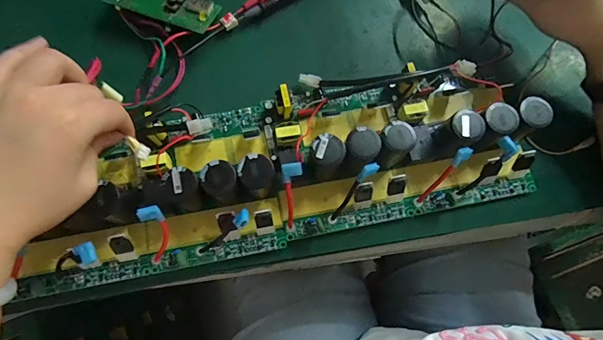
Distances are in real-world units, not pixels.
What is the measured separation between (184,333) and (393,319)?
0.636 meters

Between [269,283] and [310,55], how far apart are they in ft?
0.927

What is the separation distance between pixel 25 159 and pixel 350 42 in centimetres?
30.5

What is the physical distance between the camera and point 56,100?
21.6 cm

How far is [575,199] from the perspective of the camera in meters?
0.361

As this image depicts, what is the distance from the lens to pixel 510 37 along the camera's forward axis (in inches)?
15.51

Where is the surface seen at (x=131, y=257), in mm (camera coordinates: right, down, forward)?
(-150, 77, 316)

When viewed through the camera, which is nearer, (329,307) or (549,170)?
(549,170)

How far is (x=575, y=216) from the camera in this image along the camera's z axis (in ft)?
1.205

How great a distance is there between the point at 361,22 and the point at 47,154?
0.315 m

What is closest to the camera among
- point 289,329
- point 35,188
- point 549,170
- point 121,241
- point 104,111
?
point 35,188

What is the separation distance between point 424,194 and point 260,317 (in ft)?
0.852

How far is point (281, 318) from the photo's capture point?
45.5 cm

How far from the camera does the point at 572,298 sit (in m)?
0.599

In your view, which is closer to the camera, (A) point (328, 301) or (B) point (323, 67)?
(B) point (323, 67)

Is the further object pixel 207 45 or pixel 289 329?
pixel 289 329

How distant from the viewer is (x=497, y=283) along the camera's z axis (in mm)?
483

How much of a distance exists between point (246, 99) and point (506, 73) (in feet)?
0.896

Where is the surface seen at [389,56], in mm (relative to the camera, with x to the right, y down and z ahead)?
(91, -117, 382)

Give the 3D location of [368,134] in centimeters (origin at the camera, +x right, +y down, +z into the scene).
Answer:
(5.6, -3.0, 30.8)

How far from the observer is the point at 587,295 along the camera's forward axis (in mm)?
593

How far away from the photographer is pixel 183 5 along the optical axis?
36.4 cm

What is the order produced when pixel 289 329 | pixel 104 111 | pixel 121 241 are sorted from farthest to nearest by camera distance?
pixel 289 329 → pixel 121 241 → pixel 104 111
